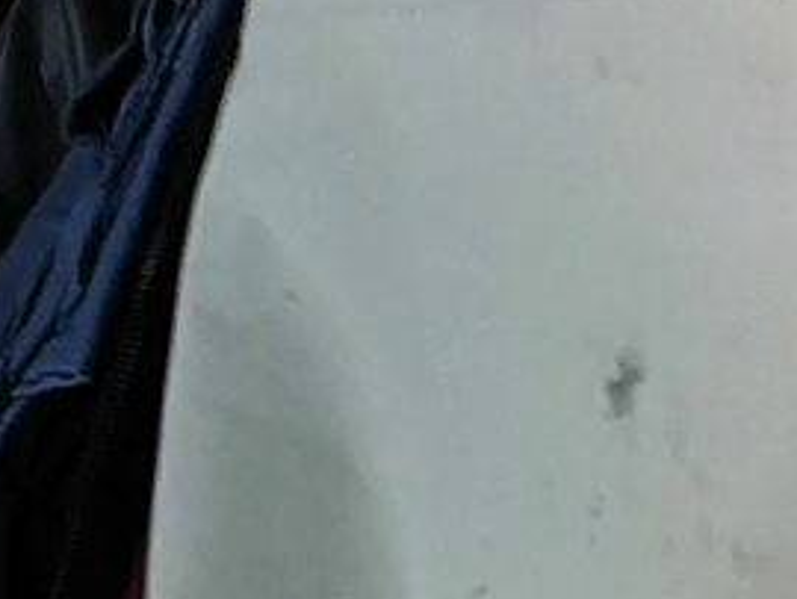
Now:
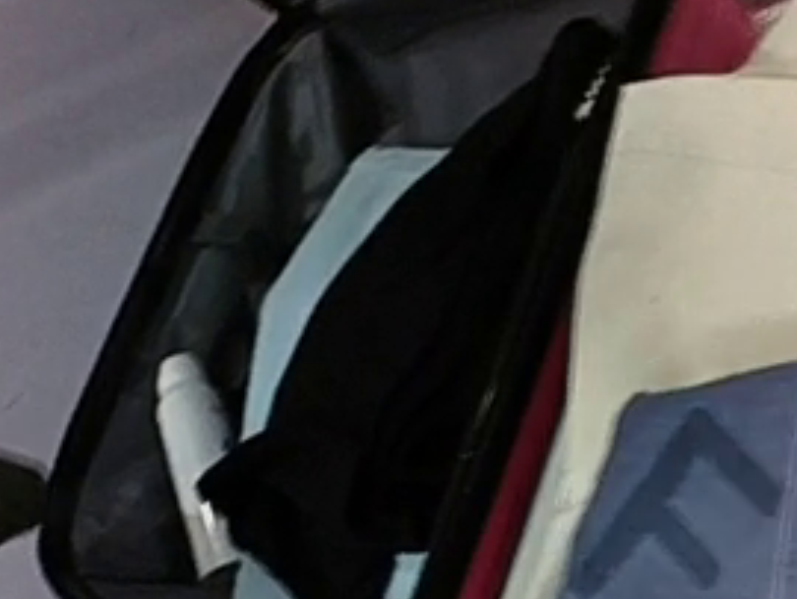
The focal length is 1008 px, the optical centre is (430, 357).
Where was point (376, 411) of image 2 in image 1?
[22, 453]
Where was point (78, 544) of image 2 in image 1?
out of view
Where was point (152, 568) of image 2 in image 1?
out of view
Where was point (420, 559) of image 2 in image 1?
out of view
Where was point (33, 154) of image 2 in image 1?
out of view
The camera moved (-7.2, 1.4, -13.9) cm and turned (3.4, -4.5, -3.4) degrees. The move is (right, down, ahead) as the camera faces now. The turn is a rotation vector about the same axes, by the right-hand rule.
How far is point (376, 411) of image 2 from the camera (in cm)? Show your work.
In image 1: (22, 453)
Lens distortion: too large to triangulate
Depth by eye ≈ 41.0 cm
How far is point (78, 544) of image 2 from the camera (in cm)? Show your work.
In image 1: out of view, so can't triangulate
Depth by eye ≈ 61.6 cm
